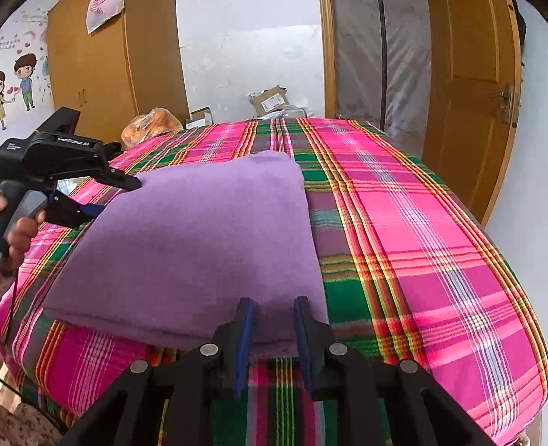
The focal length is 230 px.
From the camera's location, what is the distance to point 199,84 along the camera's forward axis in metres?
1.359

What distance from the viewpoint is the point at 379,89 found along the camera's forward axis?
140.6 cm

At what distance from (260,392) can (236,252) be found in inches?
3.40

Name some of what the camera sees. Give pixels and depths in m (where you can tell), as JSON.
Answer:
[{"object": "garment", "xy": [201, 243]}, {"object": "bedspread", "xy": [411, 243], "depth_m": 0.186}]

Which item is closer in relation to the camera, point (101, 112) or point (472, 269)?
point (472, 269)

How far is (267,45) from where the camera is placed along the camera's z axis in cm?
115.6

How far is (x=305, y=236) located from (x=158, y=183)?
160mm

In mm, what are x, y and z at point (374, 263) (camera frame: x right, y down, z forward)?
(80, 31, 171)

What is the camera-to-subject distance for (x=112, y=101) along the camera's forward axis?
0.916 m

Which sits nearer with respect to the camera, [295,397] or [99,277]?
[295,397]

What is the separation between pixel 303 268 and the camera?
0.140m

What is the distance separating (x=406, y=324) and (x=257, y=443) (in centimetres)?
11.4

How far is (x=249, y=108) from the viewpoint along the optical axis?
1.435 m

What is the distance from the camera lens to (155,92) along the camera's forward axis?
1080 millimetres

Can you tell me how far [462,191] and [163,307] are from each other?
138.5 cm

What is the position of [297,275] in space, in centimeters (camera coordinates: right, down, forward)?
(1.4, 3.1, 13.6)

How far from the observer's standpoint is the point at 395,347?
11.3cm
